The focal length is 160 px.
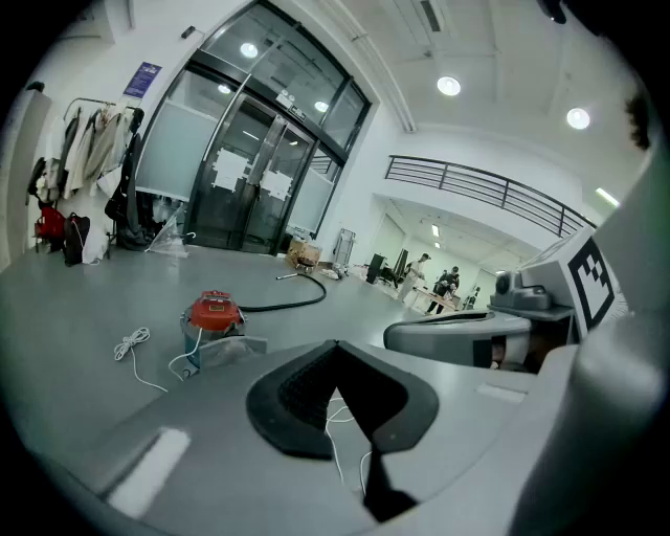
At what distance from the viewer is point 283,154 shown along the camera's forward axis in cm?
238.7

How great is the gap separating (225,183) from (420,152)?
472.8 cm

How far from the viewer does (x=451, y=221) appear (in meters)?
3.95

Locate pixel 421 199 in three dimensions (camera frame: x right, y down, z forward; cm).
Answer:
(218.0, -163.8, 348.6)

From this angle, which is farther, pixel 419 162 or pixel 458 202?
pixel 419 162

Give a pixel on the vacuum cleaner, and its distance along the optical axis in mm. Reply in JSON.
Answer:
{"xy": [211, 315], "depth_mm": 535}

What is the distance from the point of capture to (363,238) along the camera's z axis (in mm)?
4880

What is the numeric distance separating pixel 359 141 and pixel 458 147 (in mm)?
2652

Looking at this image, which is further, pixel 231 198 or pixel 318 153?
pixel 318 153

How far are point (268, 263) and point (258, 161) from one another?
1.72 m

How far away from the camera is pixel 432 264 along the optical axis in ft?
24.11

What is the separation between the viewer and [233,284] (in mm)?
1559

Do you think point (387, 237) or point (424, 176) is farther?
point (387, 237)

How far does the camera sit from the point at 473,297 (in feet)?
19.67

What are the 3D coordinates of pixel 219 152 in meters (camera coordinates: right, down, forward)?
(-1.648, -1.622, 1.680)

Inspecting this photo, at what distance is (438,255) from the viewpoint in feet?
23.70

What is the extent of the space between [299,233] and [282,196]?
96.2 cm

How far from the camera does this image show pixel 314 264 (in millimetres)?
3074
